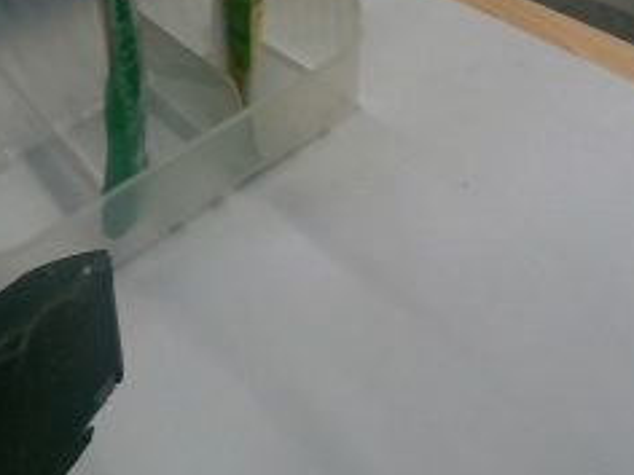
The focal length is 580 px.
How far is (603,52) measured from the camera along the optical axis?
385 mm

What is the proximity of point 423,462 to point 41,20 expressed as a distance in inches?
12.00

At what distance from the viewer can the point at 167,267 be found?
28.8cm

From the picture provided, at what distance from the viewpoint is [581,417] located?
0.216 metres

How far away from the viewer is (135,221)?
27.5 cm

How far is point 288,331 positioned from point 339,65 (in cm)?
14.1

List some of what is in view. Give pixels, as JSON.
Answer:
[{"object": "clear plastic tub", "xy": [87, 119]}]

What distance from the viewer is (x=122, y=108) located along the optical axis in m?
0.255

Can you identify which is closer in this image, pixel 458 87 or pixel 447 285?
pixel 447 285

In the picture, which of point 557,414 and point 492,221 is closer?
point 557,414

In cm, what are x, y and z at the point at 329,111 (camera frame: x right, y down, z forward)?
(0.7, -7.0, 32.5)

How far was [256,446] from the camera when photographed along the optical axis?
22.6cm

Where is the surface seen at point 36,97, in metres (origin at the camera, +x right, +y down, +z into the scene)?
(-0.165, -0.082, 0.349)

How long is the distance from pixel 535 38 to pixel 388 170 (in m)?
0.150

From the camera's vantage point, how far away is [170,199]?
283 millimetres

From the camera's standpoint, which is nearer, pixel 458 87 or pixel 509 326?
pixel 509 326

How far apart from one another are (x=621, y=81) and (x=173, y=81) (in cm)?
26.5

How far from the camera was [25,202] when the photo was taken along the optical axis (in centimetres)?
33.1
